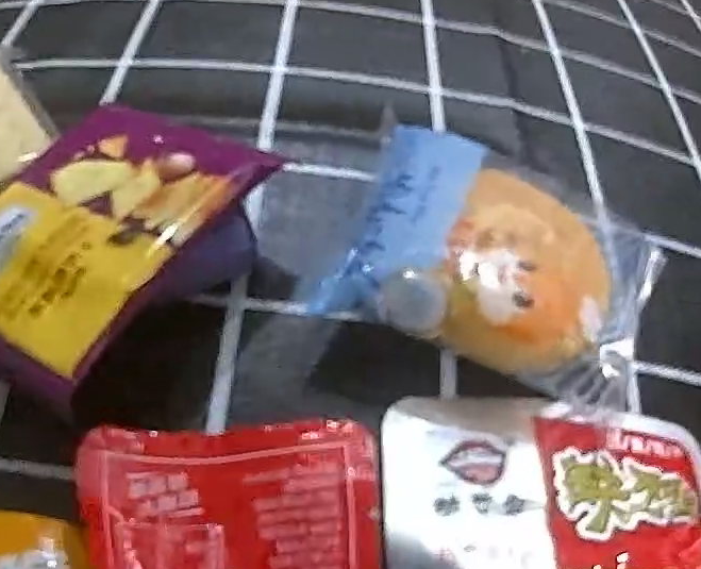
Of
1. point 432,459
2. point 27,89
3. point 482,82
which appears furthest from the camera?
point 482,82

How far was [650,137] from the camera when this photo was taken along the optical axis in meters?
0.22

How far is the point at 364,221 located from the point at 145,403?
0.06 meters

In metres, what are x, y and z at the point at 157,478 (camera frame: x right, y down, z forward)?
(-0.036, 0.036, 0.115)

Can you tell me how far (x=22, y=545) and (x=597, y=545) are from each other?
0.12 m

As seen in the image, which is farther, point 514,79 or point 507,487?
point 514,79

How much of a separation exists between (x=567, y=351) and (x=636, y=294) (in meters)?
0.04

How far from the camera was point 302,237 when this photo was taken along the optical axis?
0.545ft

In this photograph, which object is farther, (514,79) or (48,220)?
(514,79)

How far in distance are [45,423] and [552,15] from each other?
0.25m

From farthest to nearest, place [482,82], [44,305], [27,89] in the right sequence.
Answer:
[482,82] → [27,89] → [44,305]

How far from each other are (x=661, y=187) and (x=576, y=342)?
10.4 centimetres

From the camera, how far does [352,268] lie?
14.0 centimetres

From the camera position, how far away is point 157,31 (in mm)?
215

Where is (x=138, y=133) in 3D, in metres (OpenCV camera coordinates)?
(-0.047, -0.037, 0.145)

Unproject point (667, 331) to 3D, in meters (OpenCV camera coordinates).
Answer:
(0.090, 0.008, 0.169)

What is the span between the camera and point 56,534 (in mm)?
110

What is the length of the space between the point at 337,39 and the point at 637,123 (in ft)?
0.36

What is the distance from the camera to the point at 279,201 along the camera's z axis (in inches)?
6.79

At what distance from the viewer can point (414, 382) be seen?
0.483ft

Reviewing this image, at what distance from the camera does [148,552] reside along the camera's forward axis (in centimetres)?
10.8

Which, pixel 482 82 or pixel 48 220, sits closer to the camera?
pixel 48 220

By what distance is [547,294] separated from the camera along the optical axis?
0.444 ft
